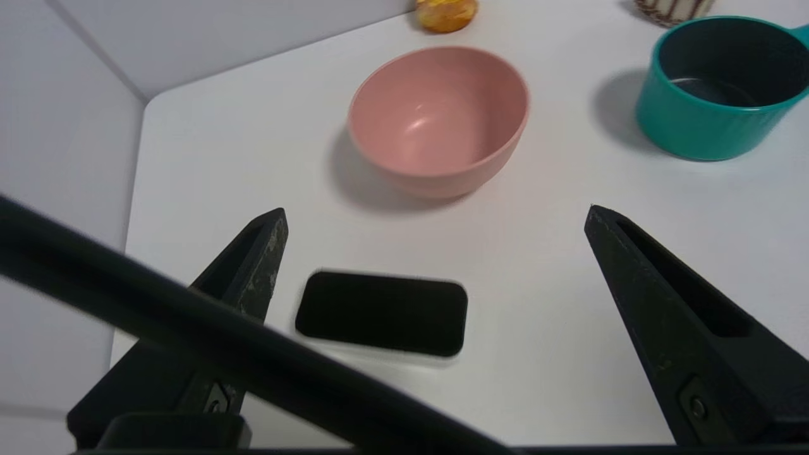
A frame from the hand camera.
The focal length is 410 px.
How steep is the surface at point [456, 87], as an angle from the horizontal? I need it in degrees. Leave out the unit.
67
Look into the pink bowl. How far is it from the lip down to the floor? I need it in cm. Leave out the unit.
6.1
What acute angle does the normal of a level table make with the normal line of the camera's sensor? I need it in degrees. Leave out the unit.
32
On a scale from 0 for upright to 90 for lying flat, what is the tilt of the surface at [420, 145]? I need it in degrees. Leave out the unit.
80
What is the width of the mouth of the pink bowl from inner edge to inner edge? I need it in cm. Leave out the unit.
14.0
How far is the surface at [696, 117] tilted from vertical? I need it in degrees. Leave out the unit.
4
